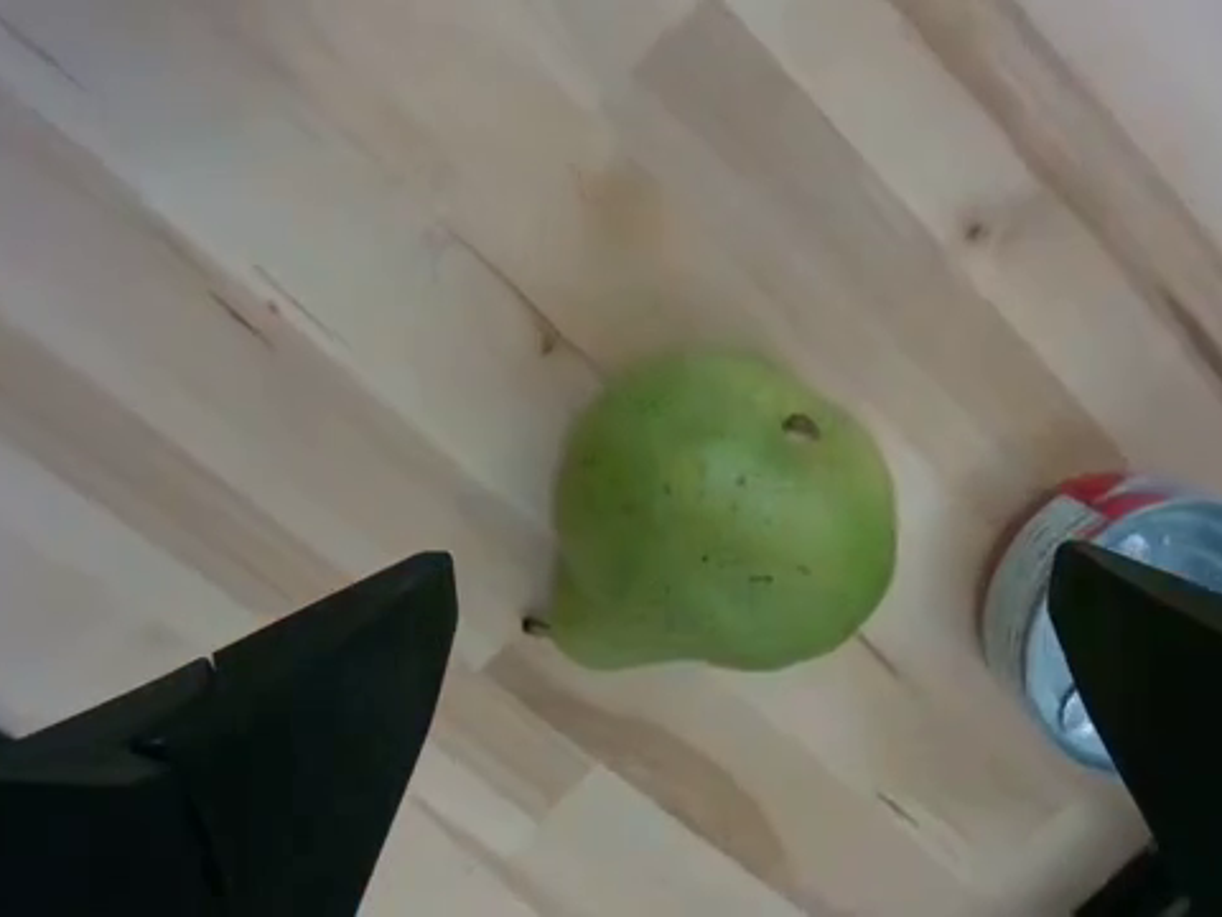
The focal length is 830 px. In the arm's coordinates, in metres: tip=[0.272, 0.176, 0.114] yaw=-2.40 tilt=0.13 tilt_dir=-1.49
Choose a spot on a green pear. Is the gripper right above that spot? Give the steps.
Green pear: at (721, 518)
Spot straight below the gripper: (719, 462)
Error right in the image ≈ 0.000 m
Error up in the image ≈ -0.011 m
Image right, in the arm's axes = (cos(yaw), sin(yaw)) = (cos(-2.40), sin(-2.40)) = (-0.737, -0.675)
Image up, in the arm's axes = (-sin(yaw), cos(yaw)) = (0.675, -0.737)
Move = error right · image right + error up · image up = 0.000 · (-0.737, -0.675) + (-0.011) · (0.675, -0.737) = (-0.007, 0.008) m
New position = tip + move = (0.272, 0.176) + (-0.007, 0.008) = (0.265, 0.184) m
Distance to move = √((-0.007)² + 0.008²) = 0.011 m
Lined up (within 0.02 m)? 0.011 < 0.02, so yes
